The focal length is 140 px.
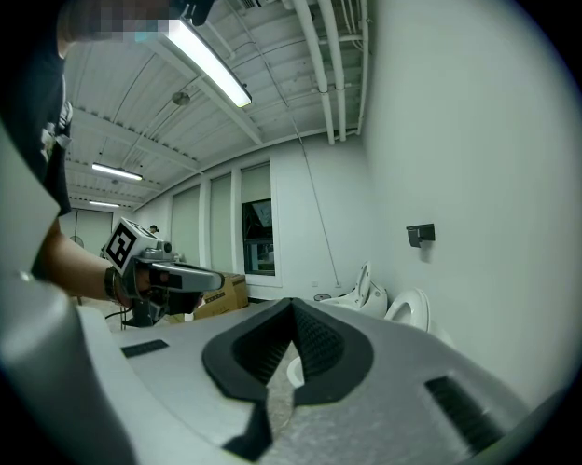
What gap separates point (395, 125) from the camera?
790 mm

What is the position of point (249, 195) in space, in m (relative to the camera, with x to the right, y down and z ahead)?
(-0.819, -0.736, 2.655)

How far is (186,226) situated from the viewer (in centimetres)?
326.2

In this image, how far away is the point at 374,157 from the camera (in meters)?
1.484

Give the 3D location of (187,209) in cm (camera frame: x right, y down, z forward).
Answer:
(-279.2, -61.9, 327.8)

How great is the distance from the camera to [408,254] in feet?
3.130

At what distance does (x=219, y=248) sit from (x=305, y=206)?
6.701 feet

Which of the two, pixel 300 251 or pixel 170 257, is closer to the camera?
pixel 170 257

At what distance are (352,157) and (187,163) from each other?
3255mm

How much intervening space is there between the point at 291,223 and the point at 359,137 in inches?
70.15

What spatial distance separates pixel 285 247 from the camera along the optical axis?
217.7 cm

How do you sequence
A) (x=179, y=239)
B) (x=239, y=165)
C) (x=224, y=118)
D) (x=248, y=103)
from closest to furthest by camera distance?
(x=248, y=103), (x=224, y=118), (x=239, y=165), (x=179, y=239)

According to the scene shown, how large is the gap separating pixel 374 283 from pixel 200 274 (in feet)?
4.512

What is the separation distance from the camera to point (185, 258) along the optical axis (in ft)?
10.599

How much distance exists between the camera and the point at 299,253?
210.0 centimetres

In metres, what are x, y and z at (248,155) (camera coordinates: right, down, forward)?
(-0.846, -1.541, 2.518)

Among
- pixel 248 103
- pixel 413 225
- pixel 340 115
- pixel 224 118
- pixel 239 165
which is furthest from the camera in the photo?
pixel 239 165

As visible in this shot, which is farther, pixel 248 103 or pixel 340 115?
pixel 340 115

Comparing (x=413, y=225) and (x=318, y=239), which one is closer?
(x=413, y=225)

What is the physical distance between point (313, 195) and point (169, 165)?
347.5cm

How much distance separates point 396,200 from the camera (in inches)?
43.00

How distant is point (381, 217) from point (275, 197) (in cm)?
160.6

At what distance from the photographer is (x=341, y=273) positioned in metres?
1.886
